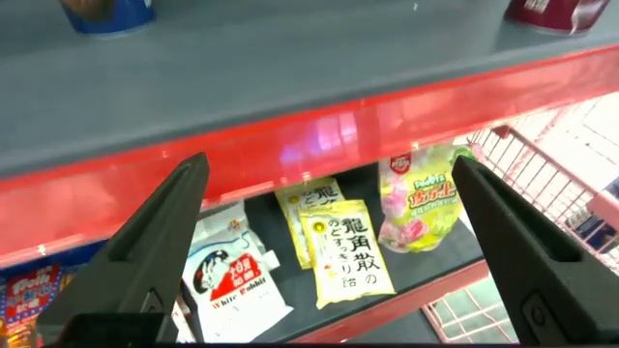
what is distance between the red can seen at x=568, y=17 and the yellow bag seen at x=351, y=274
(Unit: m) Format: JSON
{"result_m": 0.417}
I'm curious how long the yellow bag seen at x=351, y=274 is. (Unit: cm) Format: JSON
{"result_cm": 18.0}
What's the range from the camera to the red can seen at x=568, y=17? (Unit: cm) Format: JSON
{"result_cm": 23.9}
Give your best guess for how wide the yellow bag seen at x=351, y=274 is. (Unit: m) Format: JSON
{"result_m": 0.120}
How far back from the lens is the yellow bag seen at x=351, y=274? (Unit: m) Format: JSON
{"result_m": 0.523}
